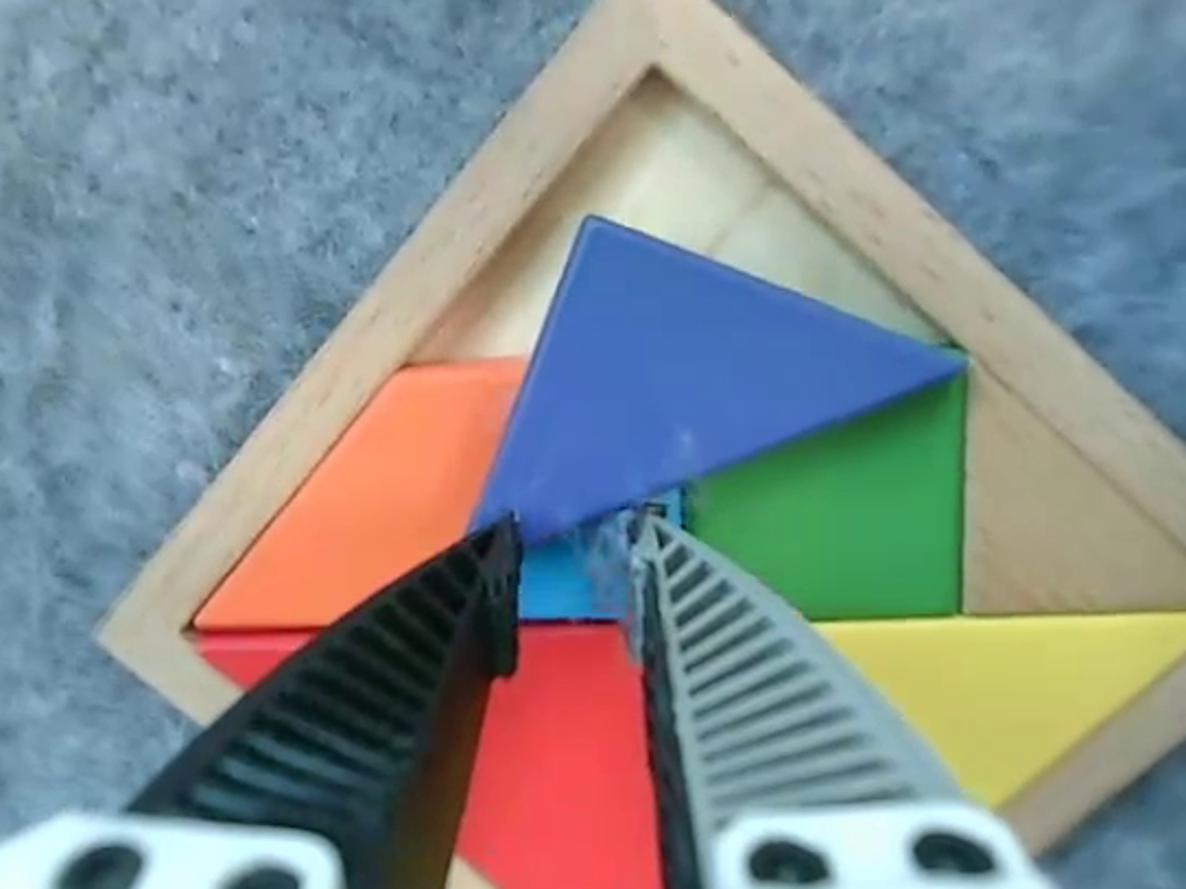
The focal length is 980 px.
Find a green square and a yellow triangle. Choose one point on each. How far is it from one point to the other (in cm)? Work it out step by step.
Green square: at (846, 516), depth ≈ 12.7 cm
Yellow triangle: at (1001, 691), depth ≈ 13.1 cm
Offset across the image ≈ 3.2 cm
Depth offset = 13.1 − 12.7 = 0.4 cm
Distance = √(offset across the image² + depth offset²) = √(3.2² + 0.4²) = 3.2 cm
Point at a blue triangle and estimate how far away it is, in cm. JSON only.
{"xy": [675, 368], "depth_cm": 11.2}
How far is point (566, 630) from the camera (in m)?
0.132
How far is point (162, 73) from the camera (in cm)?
13.1
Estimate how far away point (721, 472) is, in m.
0.127
